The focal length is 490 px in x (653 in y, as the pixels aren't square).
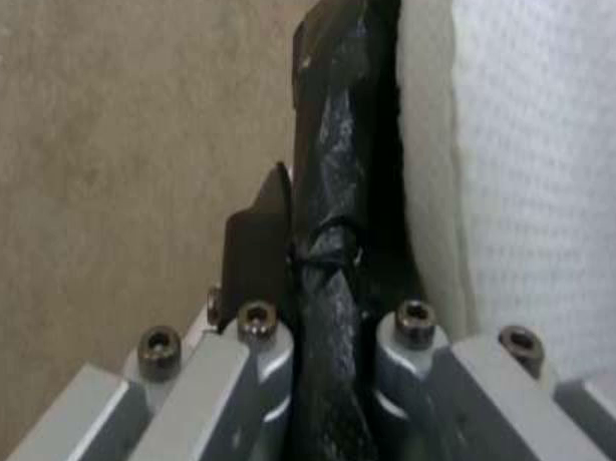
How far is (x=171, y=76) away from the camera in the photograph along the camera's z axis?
0.568 m

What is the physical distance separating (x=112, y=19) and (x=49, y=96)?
0.358 feet

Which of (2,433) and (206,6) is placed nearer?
(2,433)

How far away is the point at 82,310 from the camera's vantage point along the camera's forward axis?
0.457m

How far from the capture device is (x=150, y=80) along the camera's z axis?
55.7cm

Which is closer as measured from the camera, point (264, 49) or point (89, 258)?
point (89, 258)

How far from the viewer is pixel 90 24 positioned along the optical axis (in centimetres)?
55.0

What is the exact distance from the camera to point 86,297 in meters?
0.462

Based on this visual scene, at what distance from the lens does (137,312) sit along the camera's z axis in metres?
0.476

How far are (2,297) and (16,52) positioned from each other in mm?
211

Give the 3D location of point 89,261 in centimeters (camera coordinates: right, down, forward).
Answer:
(-21.8, 2.3, 47.3)

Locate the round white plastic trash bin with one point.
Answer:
[551,145]

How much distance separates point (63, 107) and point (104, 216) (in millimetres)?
107

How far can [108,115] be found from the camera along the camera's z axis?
1.723 ft

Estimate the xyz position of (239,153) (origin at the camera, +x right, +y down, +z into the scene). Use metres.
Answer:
(-0.081, -0.068, 0.571)

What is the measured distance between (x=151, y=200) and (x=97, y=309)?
104 mm

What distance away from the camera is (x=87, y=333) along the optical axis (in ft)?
1.487

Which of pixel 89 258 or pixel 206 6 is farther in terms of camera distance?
pixel 206 6
